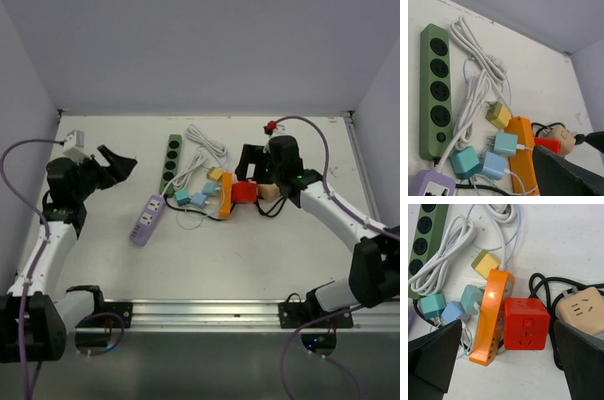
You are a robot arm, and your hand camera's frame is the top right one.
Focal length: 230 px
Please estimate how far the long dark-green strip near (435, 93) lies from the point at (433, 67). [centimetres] Straight line: 4.9 cm.
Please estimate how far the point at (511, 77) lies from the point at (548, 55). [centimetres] Straight line: 27.3 cm.
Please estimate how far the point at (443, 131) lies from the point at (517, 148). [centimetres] Straight line: 16.0 cm.
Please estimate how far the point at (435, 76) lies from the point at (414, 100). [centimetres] Straight line: 5.4 cm.
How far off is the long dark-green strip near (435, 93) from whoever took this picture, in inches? 14.1 in.
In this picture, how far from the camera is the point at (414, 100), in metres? 0.359 m, roughly.
